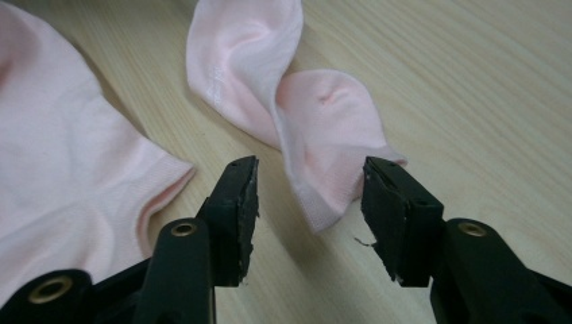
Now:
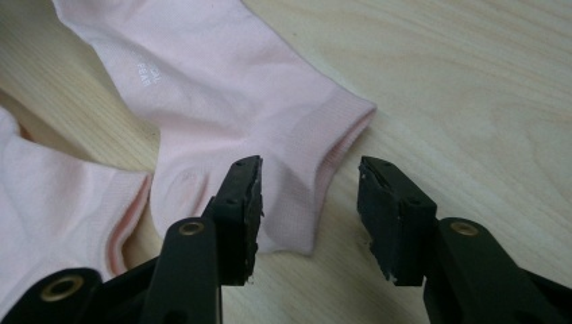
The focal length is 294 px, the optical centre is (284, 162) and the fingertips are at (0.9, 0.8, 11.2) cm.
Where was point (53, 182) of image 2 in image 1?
[112, 143]
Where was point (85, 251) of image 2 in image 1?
[116, 209]
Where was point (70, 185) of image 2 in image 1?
[124, 150]
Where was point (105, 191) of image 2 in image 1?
[152, 166]
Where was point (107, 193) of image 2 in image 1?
[153, 169]
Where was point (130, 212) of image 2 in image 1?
[168, 191]
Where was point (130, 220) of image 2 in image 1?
[165, 198]
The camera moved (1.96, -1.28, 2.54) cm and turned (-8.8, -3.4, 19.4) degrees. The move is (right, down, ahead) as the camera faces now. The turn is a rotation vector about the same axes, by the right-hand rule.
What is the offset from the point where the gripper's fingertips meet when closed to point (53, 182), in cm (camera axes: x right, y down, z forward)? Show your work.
Same point in image 1: (112, 143)
Lens distortion: small
With the camera's turn undone = (112, 143) rotated by (8.8, 3.4, -19.4) degrees = (129, 154)
Disparity in x = 129 - 53 = 76 px
Pixels from centre = 129 - 284 = -155 px
Depth = (focal length * move right - pixels from centre * move ahead) / disparity = (294 * 1.96 - (-155) * 2.54) / 76 = (576.24 - (-393.7)) / 76 = 969.94 / 76 = 12.8 cm
Right of the camera = (x - centre x) * depth / focal length = (53 - 284) * 12.8 / 294 = -10.1 cm
Down from the camera = (y - centre y) * depth / focal length = (182 - 162) * 12.8 / 294 = 0.9 cm
From the fingertips = (right, down, depth) - fingertips = (-10.1, 0.9, 12.8) - (0.9, 0.8, 11.2) = (-11.0, 0.1, 1.6) cm
Would the fingertips close on that exact spot? no
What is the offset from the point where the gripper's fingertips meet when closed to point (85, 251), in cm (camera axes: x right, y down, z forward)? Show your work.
Same point in image 1: (116, 209)
Lens distortion: small
With the camera's turn undone = (116, 209) rotated by (8.8, 3.4, -19.4) degrees = (158, 211)
Disparity in x = 158 - 85 = 73 px
Pixels from centre = 158 - 284 = -126 px
Depth = (focal length * move right - pixels from centre * move ahead) / disparity = (294 * 1.96 - (-126) * 2.54) / 73 = (576.24 - (-320.04)) / 73 = 896.28 / 73 = 12.3 cm
Right of the camera = (x - centre x) * depth / focal length = (85 - 284) * 12.3 / 294 = -8.3 cm
Down from the camera = (y - centre y) * depth / focal length = (251 - 162) * 12.3 / 294 = 3.7 cm
From the fingertips = (right, down, depth) - fingertips = (-8.3, 3.7, 12.3) - (0.9, 0.8, 11.2) = (-9.2, 2.9, 1.1) cm
Would the fingertips close on that exact spot? no
